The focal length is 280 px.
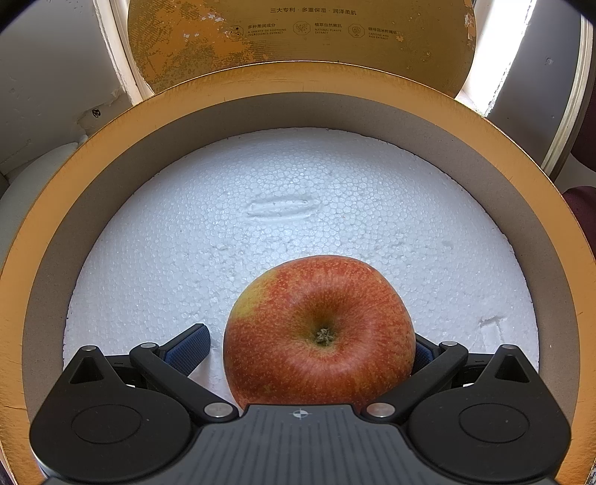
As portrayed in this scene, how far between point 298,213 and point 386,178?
0.223 feet

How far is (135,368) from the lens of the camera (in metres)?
0.08

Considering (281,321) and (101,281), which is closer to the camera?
(281,321)

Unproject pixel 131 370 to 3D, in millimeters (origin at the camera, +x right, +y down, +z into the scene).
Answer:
(-62, 40, 82)

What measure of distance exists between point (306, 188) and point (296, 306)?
0.10 m

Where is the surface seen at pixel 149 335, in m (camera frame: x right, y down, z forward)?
(-0.084, 0.041, 0.133)

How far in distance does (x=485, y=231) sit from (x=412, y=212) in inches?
2.34

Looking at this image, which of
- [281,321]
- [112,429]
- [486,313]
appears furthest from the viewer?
[486,313]

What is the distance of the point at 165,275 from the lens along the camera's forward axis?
0.15 meters

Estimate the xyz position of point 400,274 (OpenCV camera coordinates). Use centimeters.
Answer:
(5.6, 0.7, 15.0)

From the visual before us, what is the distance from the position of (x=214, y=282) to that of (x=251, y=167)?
84mm

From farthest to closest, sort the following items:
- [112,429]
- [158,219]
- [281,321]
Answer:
[158,219]
[281,321]
[112,429]

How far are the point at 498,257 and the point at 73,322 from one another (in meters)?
0.29

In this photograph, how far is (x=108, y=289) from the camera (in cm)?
14.7

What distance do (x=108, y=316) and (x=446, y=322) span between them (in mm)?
202

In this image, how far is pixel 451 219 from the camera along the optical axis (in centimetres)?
16.7

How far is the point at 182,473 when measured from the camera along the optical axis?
0.04 meters

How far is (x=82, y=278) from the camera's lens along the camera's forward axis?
5.99 inches

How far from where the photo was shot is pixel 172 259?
0.509 feet

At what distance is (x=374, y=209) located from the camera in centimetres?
16.9

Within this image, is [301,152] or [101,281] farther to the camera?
[301,152]

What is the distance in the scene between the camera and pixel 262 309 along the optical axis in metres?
0.10
